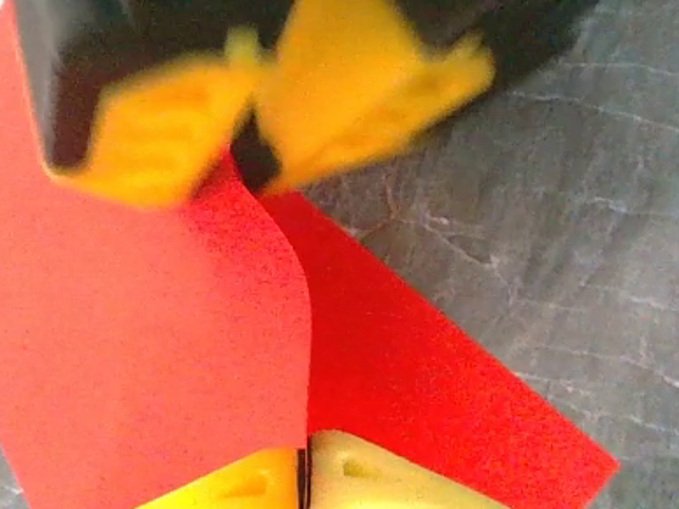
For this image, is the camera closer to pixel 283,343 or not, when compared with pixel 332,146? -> no
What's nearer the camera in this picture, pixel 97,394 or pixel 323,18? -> pixel 323,18
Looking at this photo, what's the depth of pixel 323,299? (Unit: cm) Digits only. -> 14.4
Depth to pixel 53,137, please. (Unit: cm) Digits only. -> 8.2
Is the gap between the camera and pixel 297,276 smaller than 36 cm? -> yes
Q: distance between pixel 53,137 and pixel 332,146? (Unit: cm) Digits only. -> 4.9
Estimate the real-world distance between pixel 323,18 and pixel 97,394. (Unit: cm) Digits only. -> 10.7
